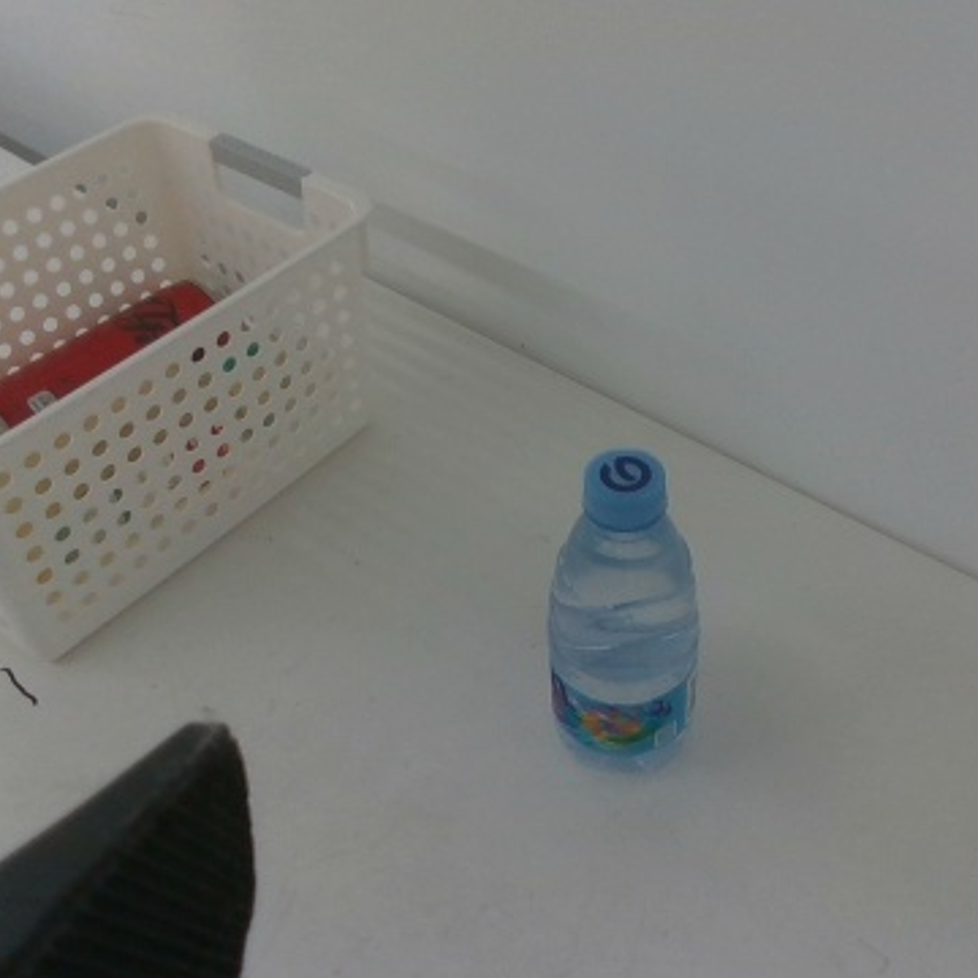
- how far left or right do the fingers have to go to be in line with the bottle at (626, 634)
Use centimetres. Digits only. Use signs: + is left.
= -1.9
- What is the projected distance from the fingertips to the bottle at (626, 634) along the approach direction, in centimetres? Digits only.
= 32.8
